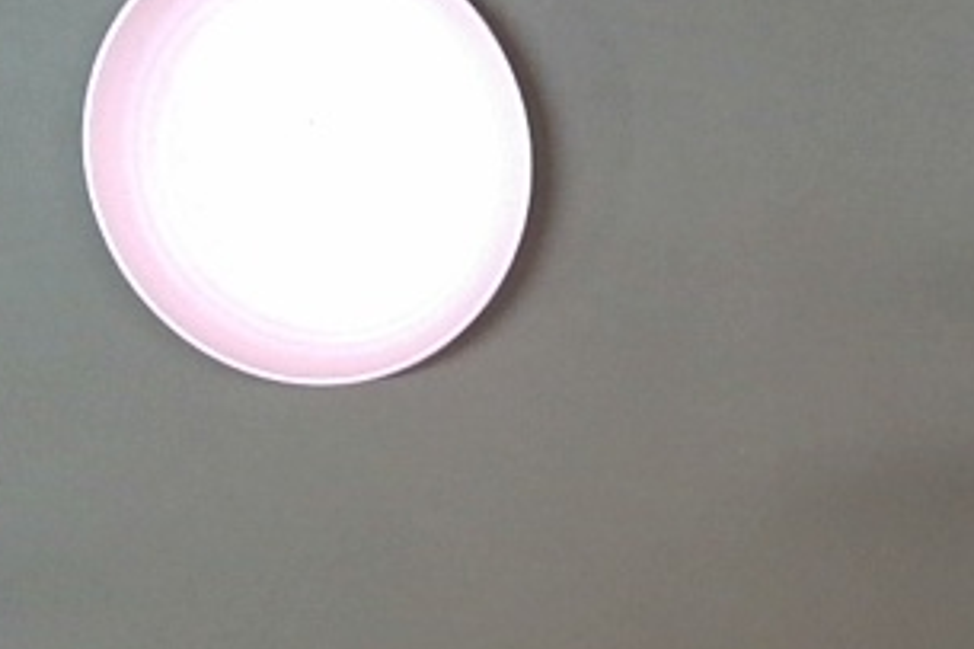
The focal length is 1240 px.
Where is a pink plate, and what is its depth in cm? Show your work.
Pixel: (308, 142)
Endpoints: (84, 151), (528, 151)
Span in pixels = 528 - 84 = 444 px
True span ~ 19.6 cm
Distance from the camera = focal length * true span / span in pixels = 1240 * 19.6 / 444 = 54.7 cm
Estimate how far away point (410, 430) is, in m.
0.592
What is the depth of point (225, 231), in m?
0.566
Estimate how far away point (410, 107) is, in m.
0.552
